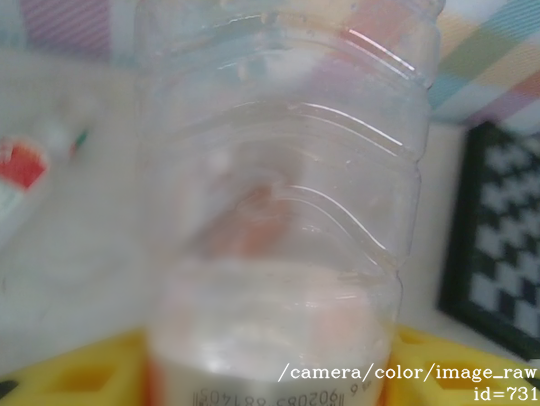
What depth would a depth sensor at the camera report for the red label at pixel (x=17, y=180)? ~289 millimeters
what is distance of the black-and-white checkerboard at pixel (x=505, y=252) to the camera ~516 millimeters
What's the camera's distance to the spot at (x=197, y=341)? ~45 millimeters
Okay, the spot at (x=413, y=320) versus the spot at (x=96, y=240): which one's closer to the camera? the spot at (x=96, y=240)
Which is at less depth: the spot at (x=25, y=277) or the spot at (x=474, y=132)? the spot at (x=25, y=277)
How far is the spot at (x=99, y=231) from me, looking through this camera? ~355 millimeters
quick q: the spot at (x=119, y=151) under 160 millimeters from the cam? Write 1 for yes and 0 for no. 0
